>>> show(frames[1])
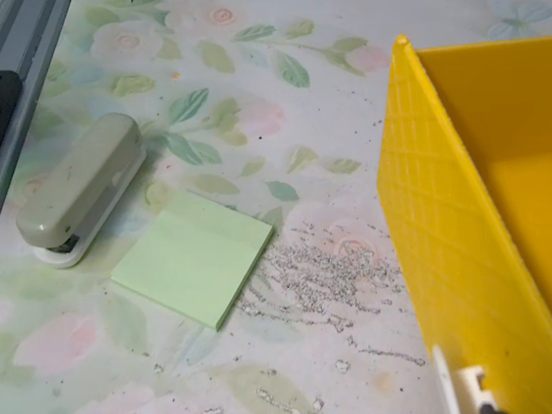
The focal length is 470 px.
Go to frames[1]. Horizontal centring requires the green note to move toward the right.
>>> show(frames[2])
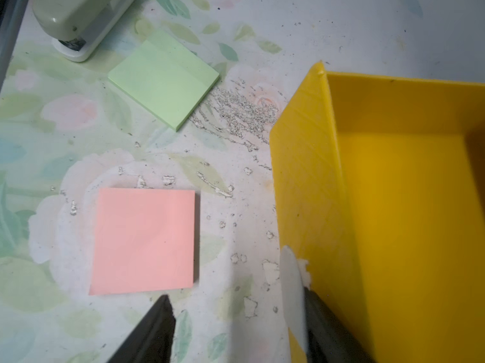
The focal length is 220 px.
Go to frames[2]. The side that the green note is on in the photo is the left.
